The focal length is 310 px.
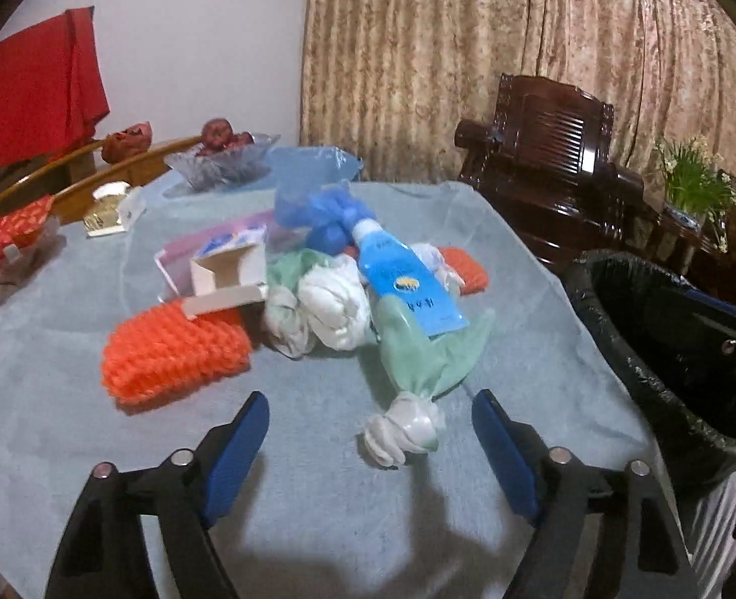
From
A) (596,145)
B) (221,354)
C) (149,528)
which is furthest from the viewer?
(596,145)

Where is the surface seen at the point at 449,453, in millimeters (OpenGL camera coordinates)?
(45, -84, -150)

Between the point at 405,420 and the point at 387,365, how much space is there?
3.3 centimetres

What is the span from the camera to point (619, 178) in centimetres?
81.1

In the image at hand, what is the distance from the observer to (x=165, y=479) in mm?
56

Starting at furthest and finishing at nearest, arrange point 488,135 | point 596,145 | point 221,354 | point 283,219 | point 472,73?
point 472,73, point 596,145, point 488,135, point 283,219, point 221,354

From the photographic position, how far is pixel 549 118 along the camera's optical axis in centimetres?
128.4

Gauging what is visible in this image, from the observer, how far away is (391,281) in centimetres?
22.1

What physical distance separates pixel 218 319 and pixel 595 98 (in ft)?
6.60

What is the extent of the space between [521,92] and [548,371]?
5.958 feet

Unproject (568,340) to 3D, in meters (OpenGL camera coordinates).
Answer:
(0.163, -0.032, -0.210)

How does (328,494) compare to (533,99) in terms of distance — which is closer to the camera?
(328,494)

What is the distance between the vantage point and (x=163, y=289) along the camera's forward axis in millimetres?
269

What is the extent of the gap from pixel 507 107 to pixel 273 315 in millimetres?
1811

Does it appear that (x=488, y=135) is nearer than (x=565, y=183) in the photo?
Yes

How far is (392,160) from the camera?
2.08 meters

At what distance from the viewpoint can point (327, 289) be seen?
0.20m

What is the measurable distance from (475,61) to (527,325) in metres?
2.01

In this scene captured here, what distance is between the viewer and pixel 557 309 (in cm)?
23.3

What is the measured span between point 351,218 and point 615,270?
0.36 meters

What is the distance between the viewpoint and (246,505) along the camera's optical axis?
12.1cm

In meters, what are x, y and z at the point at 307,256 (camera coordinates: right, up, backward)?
(-0.050, 0.035, -0.250)
